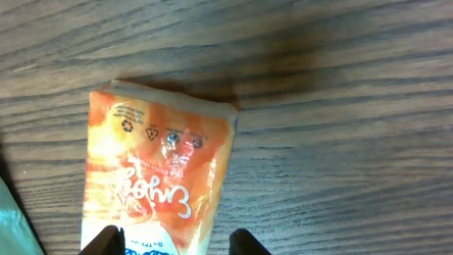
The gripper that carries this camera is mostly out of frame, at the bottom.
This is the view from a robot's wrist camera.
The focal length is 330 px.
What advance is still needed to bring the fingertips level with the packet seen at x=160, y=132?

2.9 centimetres.

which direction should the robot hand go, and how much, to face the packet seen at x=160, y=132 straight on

0.6 centimetres left; 2.2 centimetres up.

